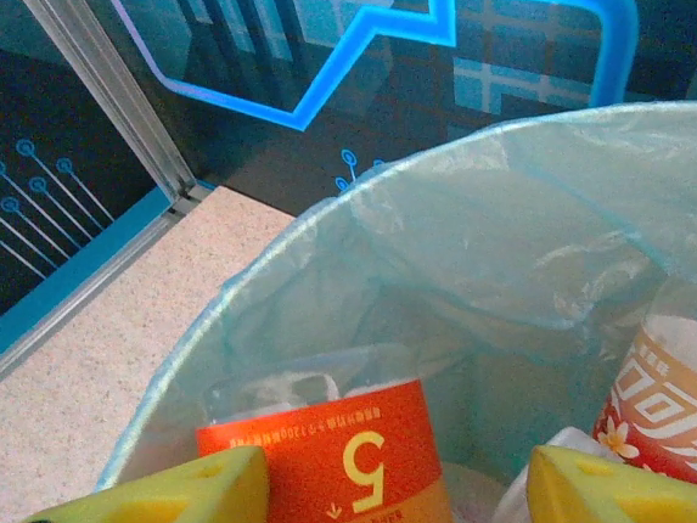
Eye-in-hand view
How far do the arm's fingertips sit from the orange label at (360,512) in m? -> Around 0.012 meters
